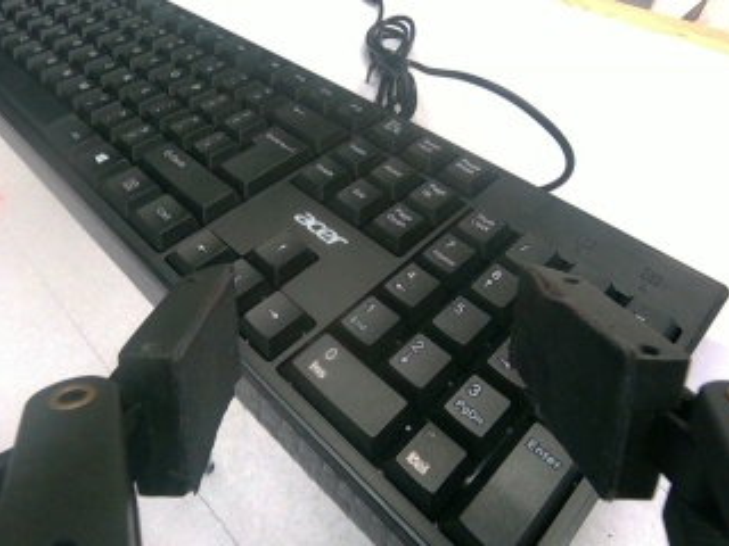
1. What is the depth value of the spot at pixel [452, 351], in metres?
Somewhere near 0.144m.
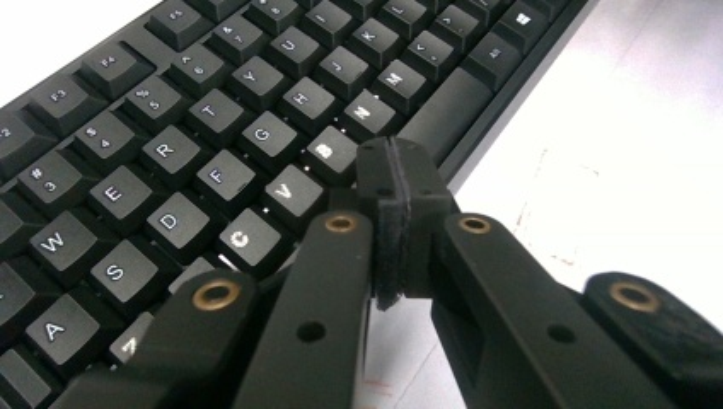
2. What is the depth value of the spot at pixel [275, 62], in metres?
Somewhere near 0.133m.
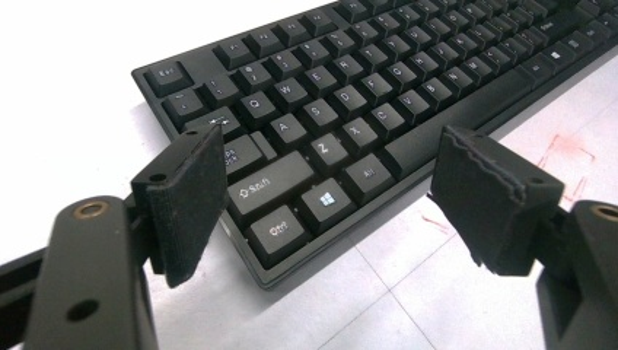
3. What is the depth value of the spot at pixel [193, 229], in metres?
Somewhere near 0.082m.
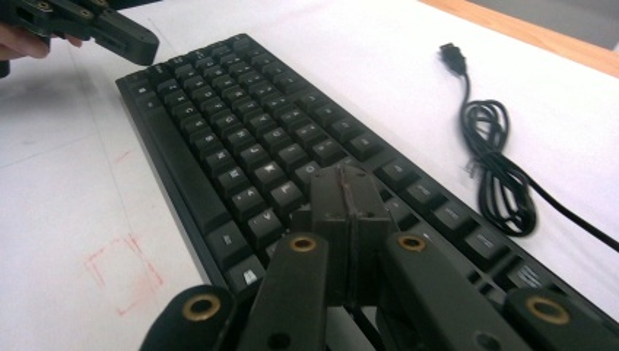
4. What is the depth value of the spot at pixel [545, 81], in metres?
Somewhere near 0.274m.
